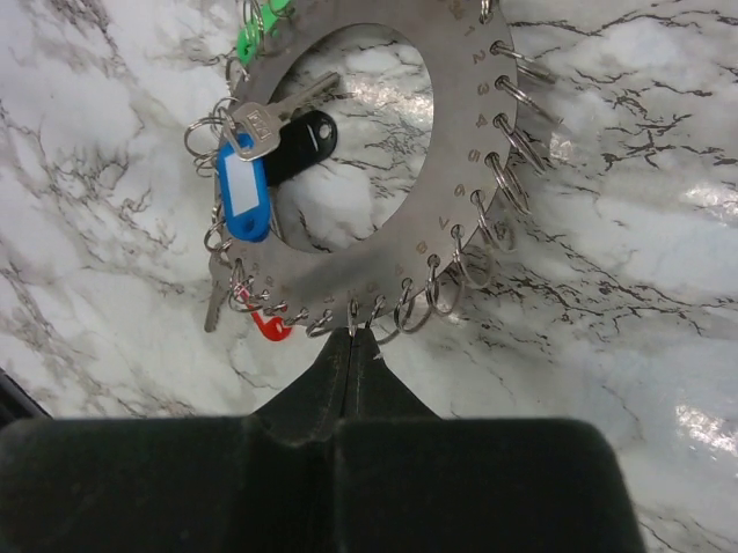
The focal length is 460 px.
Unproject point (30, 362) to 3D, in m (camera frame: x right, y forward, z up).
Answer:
(-0.273, 0.364, -0.070)

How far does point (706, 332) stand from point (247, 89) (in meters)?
0.20

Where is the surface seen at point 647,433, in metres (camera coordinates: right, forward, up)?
(0.097, 0.157, -0.055)

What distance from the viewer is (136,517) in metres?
0.03

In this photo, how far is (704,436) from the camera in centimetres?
14.8

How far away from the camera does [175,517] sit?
3.0cm

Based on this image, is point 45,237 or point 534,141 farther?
point 45,237

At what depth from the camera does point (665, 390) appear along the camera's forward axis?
0.498 feet

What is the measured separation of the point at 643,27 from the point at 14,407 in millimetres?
506

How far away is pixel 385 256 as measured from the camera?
0.15 m

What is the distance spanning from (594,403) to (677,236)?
64 millimetres

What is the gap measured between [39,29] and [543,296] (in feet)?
1.13

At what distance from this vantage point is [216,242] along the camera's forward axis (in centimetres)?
24.3

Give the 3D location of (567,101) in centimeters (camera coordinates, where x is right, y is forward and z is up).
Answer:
(6.7, 15.4, 6.0)

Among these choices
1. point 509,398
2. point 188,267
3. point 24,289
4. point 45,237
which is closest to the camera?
point 509,398

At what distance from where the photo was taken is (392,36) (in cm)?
18.0

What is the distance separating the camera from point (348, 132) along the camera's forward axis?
0.642 feet

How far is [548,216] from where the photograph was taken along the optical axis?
0.531 feet

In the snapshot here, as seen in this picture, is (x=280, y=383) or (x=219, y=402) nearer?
(x=280, y=383)

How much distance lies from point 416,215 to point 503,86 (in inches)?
1.76

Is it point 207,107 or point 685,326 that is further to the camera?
point 207,107

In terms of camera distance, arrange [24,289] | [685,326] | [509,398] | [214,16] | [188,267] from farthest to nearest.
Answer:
[24,289]
[188,267]
[214,16]
[509,398]
[685,326]

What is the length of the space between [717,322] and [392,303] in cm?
10.4
